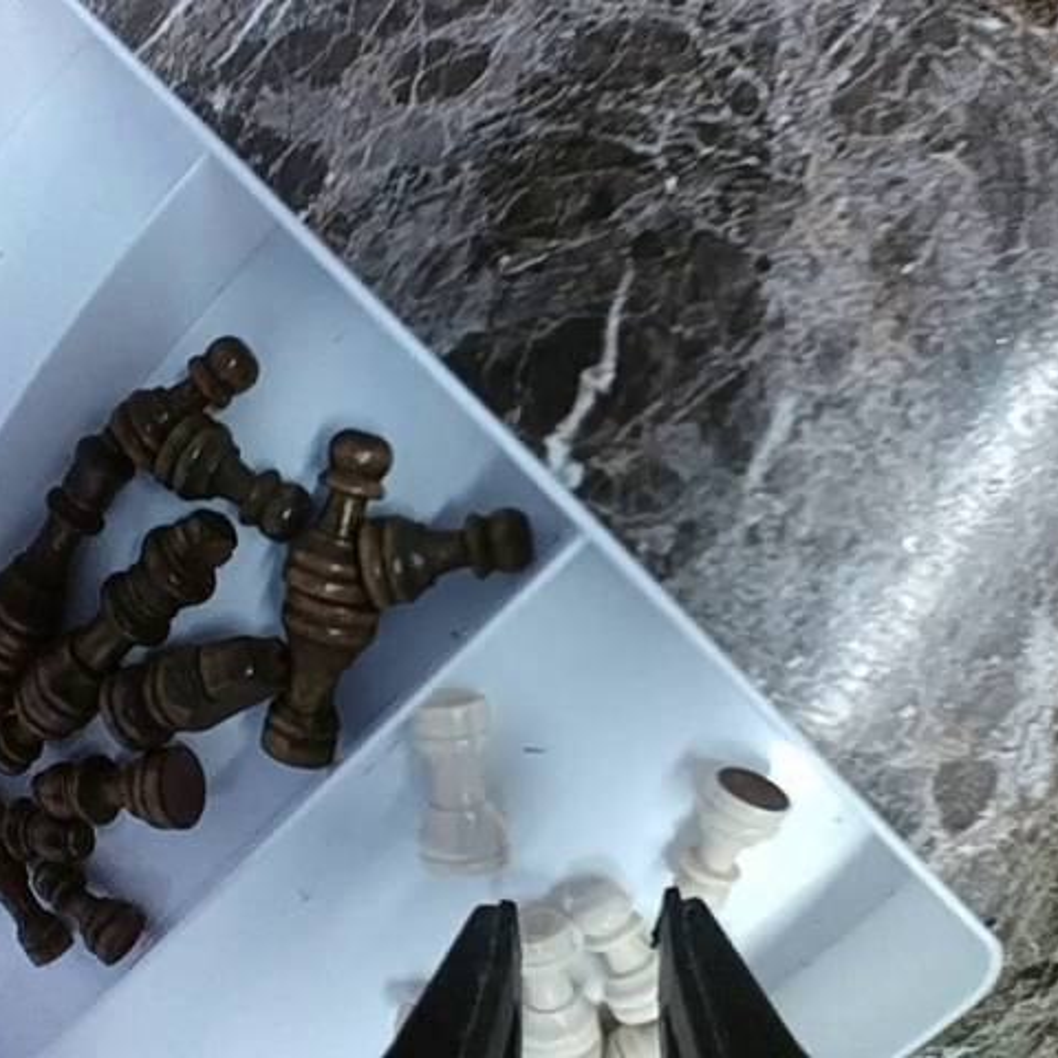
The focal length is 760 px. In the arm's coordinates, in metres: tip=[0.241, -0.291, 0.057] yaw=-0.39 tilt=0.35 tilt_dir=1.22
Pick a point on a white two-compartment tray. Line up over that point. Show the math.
White two-compartment tray: at (78, 236)
Spot straight below the gripper: (592, 809)
Error right in the image ≈ -0.103 m
Error up in the image ≈ 0.116 m
Image right, in the arm's axes = (cos(yaw), sin(yaw)) = (cos(-0.39), sin(-0.39)) = (0.925, -0.380)
Image up, in the arm's axes = (-sin(yaw), cos(yaw)) = (0.380, 0.925)
Move = error right * image right + error up * image up = -0.103 * (0.925, -0.380) + 0.116 * (0.380, 0.925) = (-0.051, 0.146) m
New position = tip + move = (0.241, -0.291) + (-0.051, 0.146) = (0.190, -0.145) m
Length of the move = sqrt((-0.051)^2 + 0.146^2) = 0.155 m
Lined up before the move (within 0.02 m)? 0.155 >= 0.02, so no
